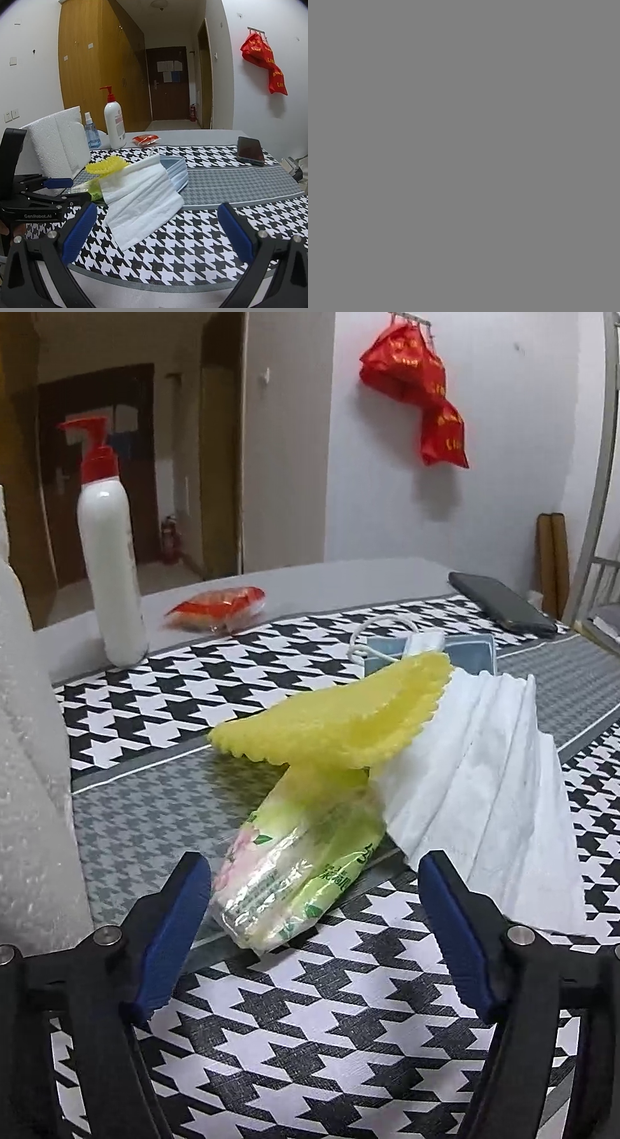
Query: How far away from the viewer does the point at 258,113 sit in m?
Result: Approximately 1.085 m.
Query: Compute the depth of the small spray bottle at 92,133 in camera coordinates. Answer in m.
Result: Approximately 0.470 m.
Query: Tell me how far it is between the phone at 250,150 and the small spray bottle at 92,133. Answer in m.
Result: Approximately 0.500 m.
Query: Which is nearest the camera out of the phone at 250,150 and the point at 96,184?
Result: The point at 96,184.
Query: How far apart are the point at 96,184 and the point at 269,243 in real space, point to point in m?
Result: Approximately 0.245 m.
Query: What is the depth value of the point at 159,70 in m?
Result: Approximately 3.370 m.
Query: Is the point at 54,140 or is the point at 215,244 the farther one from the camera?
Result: The point at 54,140.
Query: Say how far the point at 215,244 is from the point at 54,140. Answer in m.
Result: Approximately 0.336 m.
